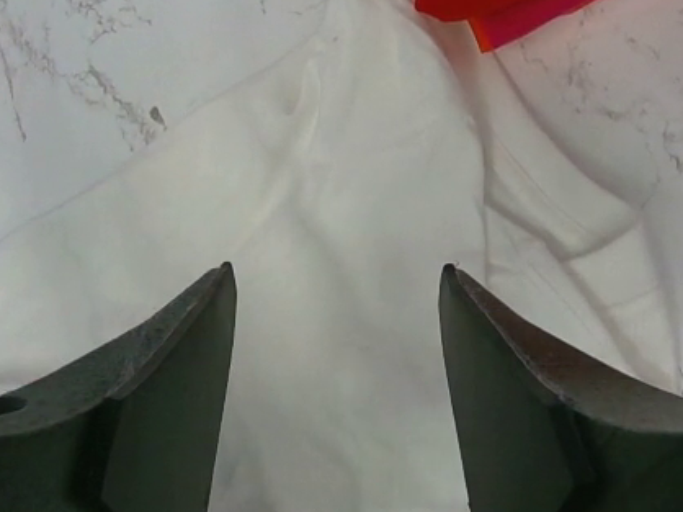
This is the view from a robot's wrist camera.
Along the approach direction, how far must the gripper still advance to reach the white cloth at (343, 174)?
138 mm
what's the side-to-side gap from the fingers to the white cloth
right by 3 mm
